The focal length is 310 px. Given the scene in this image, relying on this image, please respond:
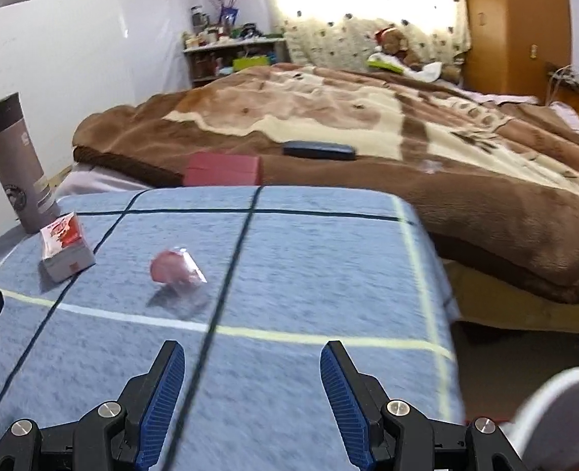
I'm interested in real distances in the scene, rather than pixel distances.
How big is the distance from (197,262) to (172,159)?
35.8 cm

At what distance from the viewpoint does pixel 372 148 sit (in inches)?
24.73

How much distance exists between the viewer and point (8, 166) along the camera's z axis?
0.27 m

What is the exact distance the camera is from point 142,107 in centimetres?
76.1

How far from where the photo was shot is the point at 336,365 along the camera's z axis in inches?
3.93

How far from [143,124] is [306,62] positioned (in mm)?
1937

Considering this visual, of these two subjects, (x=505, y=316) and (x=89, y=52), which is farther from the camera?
(x=89, y=52)

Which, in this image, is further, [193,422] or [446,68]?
[446,68]

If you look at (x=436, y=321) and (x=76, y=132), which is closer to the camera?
(x=436, y=321)

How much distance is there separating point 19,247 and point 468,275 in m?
0.69

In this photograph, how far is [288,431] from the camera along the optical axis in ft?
0.49

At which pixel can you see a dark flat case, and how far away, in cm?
(320, 150), 58.6 cm

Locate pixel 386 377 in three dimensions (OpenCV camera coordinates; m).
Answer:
(0.063, 0.085, 0.172)

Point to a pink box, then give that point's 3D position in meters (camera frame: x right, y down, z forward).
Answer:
[223,169], at (-0.088, -0.091, 0.418)

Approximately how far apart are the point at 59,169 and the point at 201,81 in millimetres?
1405

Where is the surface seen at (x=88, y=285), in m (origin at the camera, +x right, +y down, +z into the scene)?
(-0.186, 0.043, 0.245)

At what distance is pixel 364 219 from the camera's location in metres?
0.31

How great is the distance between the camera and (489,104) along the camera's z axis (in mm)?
1250

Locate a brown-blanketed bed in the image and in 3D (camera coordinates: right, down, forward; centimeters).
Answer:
(383,138), at (21.9, -22.5, 67.6)

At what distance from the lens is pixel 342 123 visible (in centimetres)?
74.8
